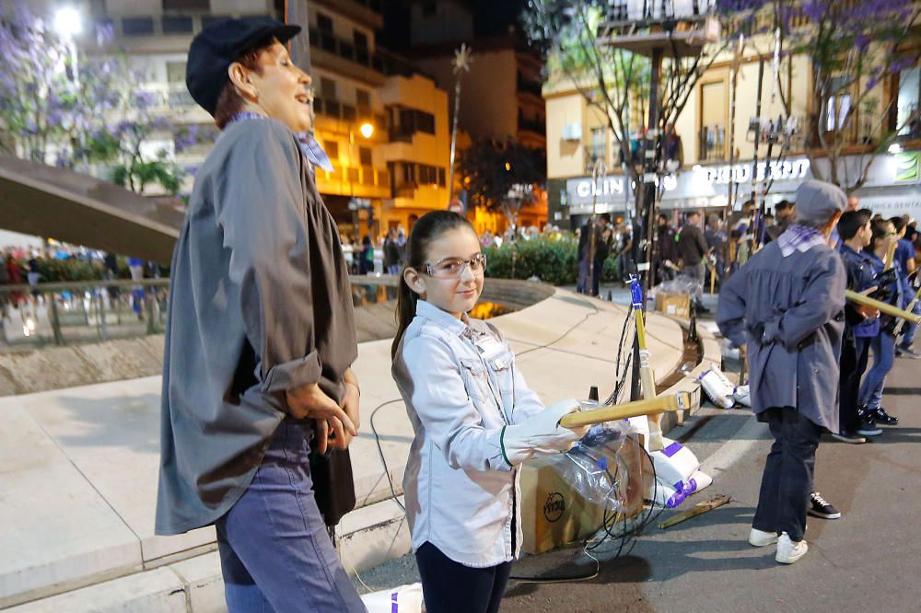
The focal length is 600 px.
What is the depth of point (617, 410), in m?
1.370
